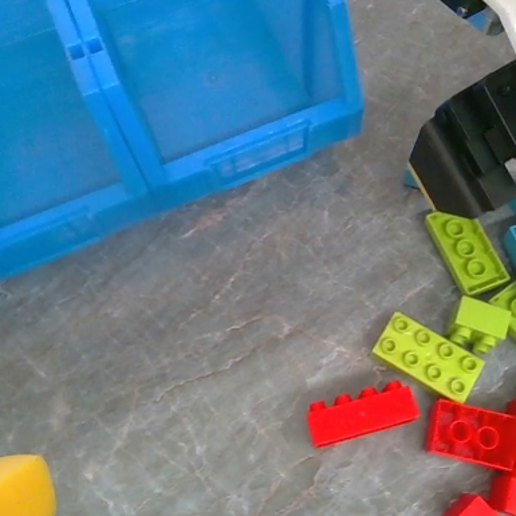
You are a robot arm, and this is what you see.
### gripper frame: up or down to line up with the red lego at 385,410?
In the gripper frame, pointing straight at the red lego at 385,410 requires the gripper to move down.

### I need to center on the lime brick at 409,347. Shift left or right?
The lime brick at 409,347? right.

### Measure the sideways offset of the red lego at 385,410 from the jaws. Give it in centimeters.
Roughly 4.2 cm right for the red lego at 385,410.

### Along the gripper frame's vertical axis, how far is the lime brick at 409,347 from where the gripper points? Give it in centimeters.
For the arm to point straight at the lime brick at 409,347, its up/down shift in the gripper's own frame is 10.8 cm down.

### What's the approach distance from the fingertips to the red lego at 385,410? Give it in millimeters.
Close to 176 mm.

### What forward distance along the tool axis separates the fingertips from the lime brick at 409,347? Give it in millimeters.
Something like 214 mm.

